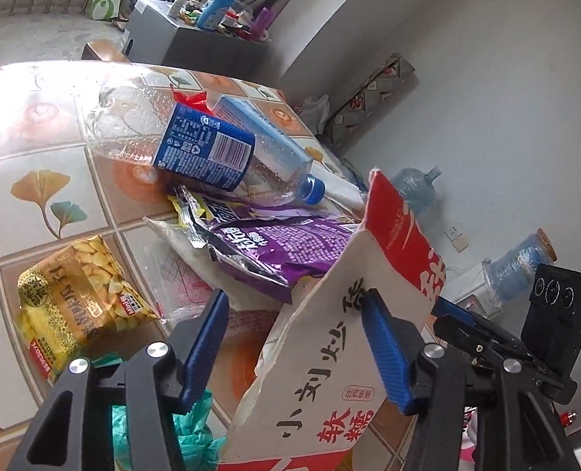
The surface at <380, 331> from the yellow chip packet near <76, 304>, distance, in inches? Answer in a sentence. In the real scene, the surface at <380, 331> and the yellow chip packet near <76, 304> are separated by 6.1 inches, point to point.
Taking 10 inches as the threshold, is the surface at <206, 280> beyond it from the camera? no
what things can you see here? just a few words plastic bottles, shiny wrappers, red-and-white paper bag, crumpled teal plastic, tiles
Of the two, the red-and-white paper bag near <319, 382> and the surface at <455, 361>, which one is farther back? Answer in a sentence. Measured from the camera, the farther of the red-and-white paper bag near <319, 382> and the surface at <455, 361> is the red-and-white paper bag near <319, 382>.
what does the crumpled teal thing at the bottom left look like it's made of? it looks like it's made of thin plastic.
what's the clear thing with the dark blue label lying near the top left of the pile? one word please bottle
